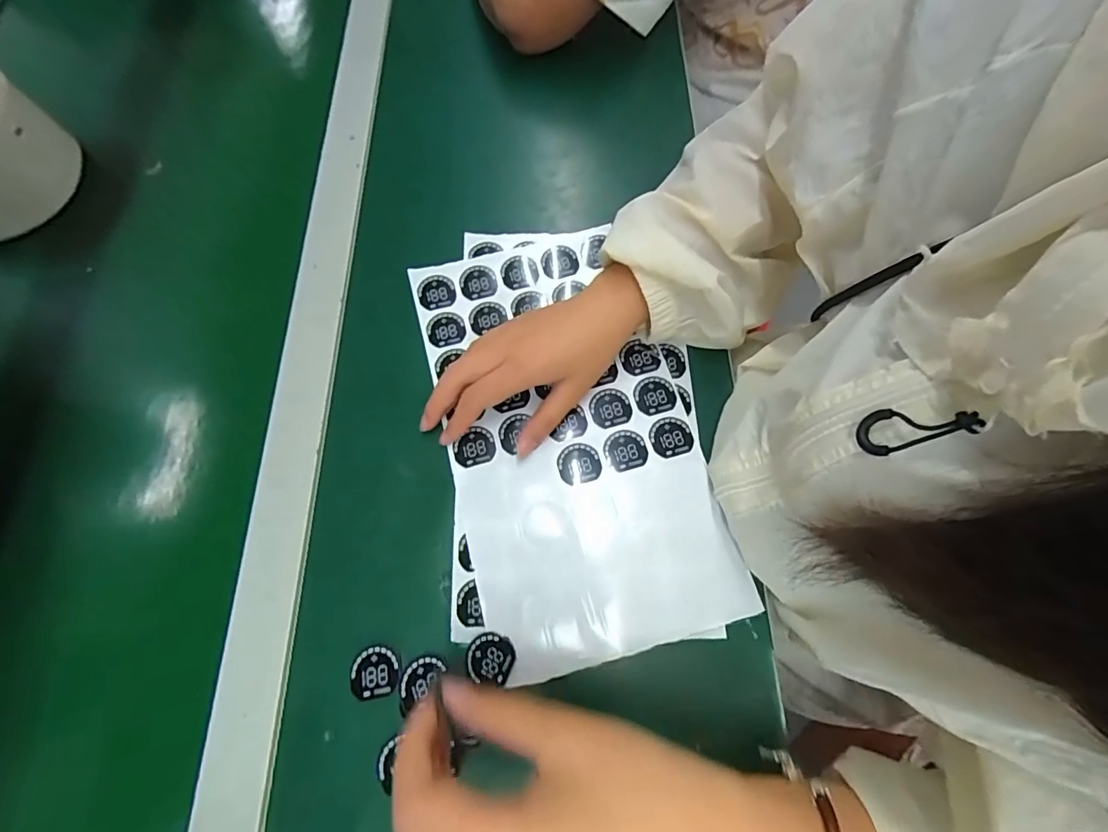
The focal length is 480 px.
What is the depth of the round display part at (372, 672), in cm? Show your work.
Edges: (374, 644), (374, 698)
Physical size ≈ 3.3 cm
Apparent size = 698 − 644 = 54 px
Depth = focal length × physical size ÷ apparent size = 480 × 3.3 ÷ 54 = 29.3 cm
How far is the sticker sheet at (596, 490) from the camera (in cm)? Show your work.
Edges: (510, 233), (613, 662)
Physical size ≈ 31.4 cm
Apparent size = √((613 − 510)² + (662 − 233)²) = 441 px
Depth = focal length × physical size ÷ apparent size = 480 × 31.4 ÷ 441 = 34.2 cm
